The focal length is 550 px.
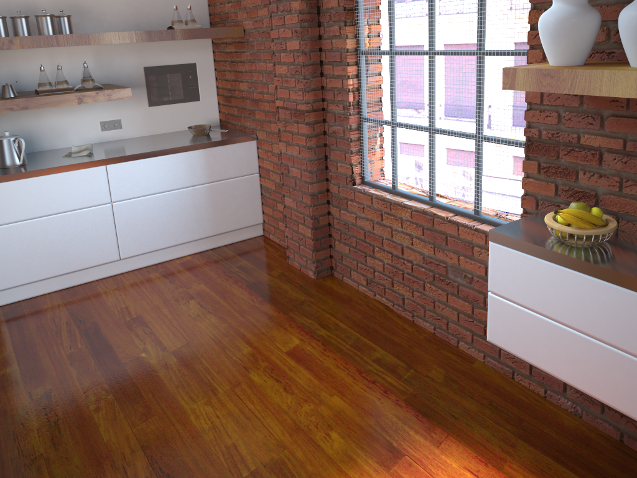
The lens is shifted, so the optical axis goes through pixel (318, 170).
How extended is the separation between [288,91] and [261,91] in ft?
2.26

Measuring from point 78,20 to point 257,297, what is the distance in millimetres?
2529

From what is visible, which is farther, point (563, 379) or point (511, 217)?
point (511, 217)

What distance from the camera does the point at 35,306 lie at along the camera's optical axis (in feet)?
11.7

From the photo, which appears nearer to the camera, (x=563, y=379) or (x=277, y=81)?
(x=563, y=379)

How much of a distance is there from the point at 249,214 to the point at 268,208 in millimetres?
168

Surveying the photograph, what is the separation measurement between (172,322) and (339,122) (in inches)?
61.9

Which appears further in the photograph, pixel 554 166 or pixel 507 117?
pixel 507 117

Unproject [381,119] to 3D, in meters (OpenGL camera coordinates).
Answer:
(0.37, 0.30, -3.22)

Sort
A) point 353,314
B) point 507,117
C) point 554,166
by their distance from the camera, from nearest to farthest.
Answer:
1. point 554,166
2. point 353,314
3. point 507,117

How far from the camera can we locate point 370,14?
3251 millimetres

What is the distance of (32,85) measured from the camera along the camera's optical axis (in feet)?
13.4

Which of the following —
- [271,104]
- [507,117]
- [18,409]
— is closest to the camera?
[18,409]

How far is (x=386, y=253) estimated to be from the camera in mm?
3243

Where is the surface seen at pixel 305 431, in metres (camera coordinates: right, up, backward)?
(-0.06, -1.11, -2.31)

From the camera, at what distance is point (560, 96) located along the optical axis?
212 cm

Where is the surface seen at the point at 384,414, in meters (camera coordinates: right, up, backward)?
(0.29, -1.07, -2.39)

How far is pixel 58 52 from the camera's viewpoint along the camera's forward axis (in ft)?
13.6

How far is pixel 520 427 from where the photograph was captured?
7.44 feet

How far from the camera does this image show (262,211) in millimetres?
4588

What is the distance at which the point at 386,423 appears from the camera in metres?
2.34

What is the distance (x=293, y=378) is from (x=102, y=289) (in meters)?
1.76

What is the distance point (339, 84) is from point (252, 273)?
1501mm
